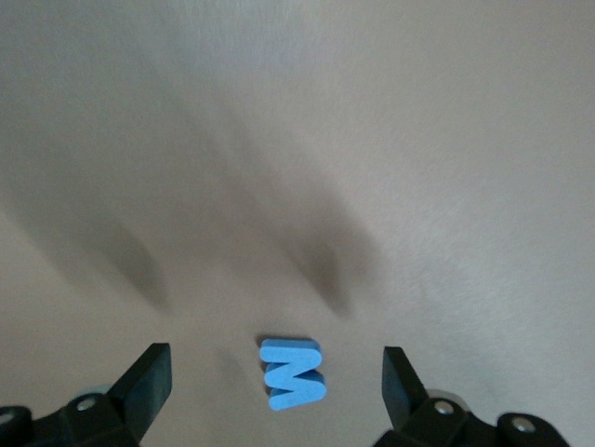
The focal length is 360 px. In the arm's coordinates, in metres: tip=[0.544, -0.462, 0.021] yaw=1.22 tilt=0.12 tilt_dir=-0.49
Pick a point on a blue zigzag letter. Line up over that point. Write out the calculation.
Blue zigzag letter: pixel (292, 379)
Going straight down, the gripper lands at: (280, 340)
Gap right in the image ≈ 0.006 m
Gap up in the image ≈ -0.021 m
Image right, in the arm's axes = (cos(yaw), sin(yaw)) = (cos(1.22), sin(1.22)) = (0.344, 0.939)
Image up, in the arm's axes = (-sin(yaw), cos(yaw)) = (-0.939, 0.344)
Move = gap right × image right + gap up × image up = 0.006 × (0.344, 0.939) + (-0.021) × (-0.939, 0.344) = (0.022, -0.002) m
Goal = tip + move = (0.544, -0.462) + (0.022, -0.002) = (0.566, -0.464) m
Length of the move = √(0.022² + (-0.002)²) = 0.022 m
Already lined up (within 0.02 m)? 0.022 ≥ 0.02, so no
